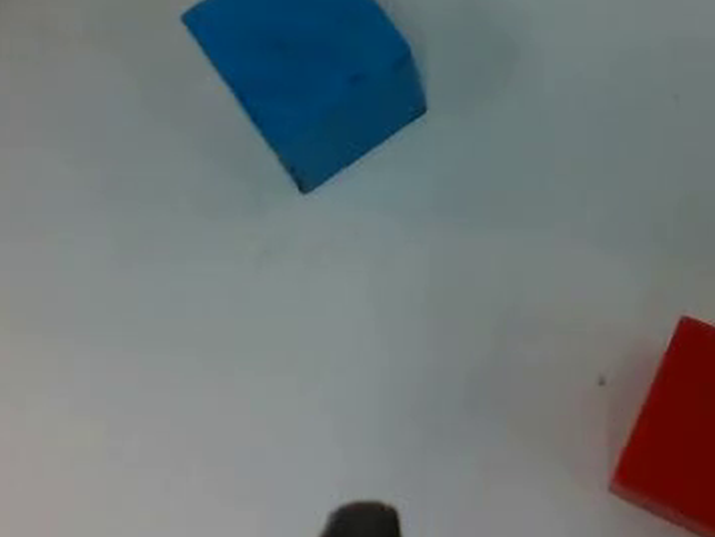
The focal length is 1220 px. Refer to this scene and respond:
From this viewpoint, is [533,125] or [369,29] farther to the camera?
[533,125]

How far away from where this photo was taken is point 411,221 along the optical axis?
0.38 m

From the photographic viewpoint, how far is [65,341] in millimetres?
392

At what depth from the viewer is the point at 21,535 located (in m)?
0.38

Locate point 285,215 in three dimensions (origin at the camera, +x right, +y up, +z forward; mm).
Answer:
(-23, 17, 391)

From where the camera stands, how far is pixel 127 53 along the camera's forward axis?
41.5 cm

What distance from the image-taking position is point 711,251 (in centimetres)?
36.6

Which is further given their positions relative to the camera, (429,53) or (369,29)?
(429,53)

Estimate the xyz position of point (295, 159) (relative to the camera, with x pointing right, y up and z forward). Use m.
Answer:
(-0.018, 0.032, 0.362)

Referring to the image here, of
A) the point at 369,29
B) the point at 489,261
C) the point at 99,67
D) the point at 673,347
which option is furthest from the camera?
the point at 99,67

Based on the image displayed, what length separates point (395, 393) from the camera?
1.217 ft

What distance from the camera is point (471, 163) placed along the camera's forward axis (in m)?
0.39

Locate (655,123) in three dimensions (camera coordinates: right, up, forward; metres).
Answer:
(0.094, 0.046, 0.380)

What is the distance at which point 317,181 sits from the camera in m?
0.39

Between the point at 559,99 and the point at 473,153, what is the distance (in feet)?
0.11

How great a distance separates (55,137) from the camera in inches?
16.18

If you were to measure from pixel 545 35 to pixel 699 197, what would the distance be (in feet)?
0.24

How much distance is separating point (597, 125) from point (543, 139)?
0.058ft

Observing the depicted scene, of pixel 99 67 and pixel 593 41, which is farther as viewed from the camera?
pixel 99 67

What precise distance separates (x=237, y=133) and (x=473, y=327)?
0.10 m

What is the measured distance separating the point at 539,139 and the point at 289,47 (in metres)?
0.09

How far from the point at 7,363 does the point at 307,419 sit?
97mm

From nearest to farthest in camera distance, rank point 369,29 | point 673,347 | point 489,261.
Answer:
point 673,347 → point 369,29 → point 489,261
